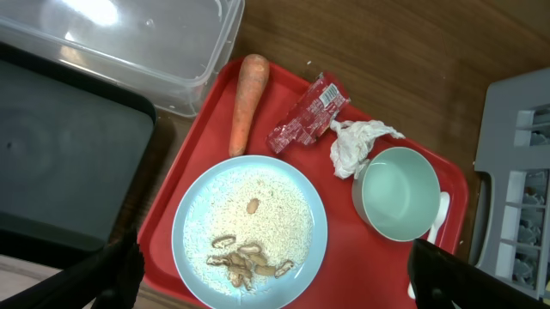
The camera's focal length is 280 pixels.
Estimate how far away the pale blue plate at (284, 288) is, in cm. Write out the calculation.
Physical size ~ 18.7 cm
Edges: (172, 232), (326, 232)
Apparent size = 326 - 172 = 154 px
Depth = focal length * physical size / apparent size = 280 * 18.7 / 154 = 34.0 cm
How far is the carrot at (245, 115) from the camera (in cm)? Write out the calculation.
Physical size ~ 12.2 cm
Edges: (238, 155), (258, 55)
Apparent size = sqrt((258 - 238)**2 + (155 - 55)**2) = 102 px
Depth = focal length * physical size / apparent size = 280 * 12.2 / 102 = 33.5 cm
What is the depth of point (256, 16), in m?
0.388
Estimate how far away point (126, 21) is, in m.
0.338
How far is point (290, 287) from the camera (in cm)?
34.0
